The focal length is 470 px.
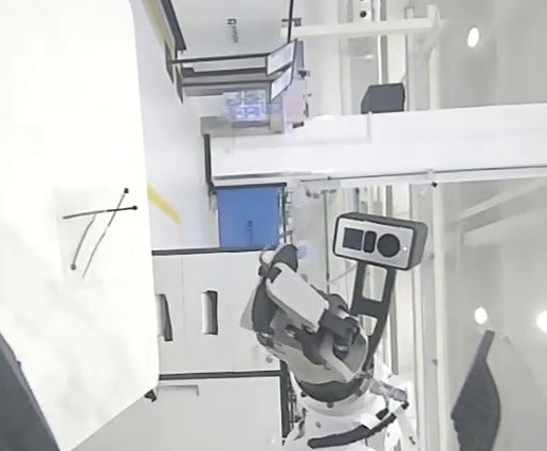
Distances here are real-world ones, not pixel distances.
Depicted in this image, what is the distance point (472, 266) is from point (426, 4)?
2.448 meters

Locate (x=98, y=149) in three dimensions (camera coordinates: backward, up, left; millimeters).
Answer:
(-525, 79, 197)

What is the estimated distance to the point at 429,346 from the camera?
4.449 metres

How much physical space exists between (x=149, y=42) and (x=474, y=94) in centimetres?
304.1

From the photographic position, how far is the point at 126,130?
2.033ft

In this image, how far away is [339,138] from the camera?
3.375 m

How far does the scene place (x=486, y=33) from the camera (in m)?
4.423

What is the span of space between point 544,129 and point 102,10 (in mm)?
3316

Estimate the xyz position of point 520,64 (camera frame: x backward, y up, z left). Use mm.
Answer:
(-4102, 1201, -1900)

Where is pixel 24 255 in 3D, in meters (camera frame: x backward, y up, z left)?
(-0.345, -0.025, 0.192)

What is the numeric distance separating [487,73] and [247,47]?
233.8 centimetres

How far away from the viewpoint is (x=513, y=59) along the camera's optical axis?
13.626 ft

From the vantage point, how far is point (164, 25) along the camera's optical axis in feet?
9.127

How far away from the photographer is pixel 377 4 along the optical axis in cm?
473.1

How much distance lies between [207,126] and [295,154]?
684mm

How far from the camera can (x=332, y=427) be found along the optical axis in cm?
39.5

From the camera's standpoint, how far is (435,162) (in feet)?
10.807

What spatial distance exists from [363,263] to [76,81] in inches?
13.09
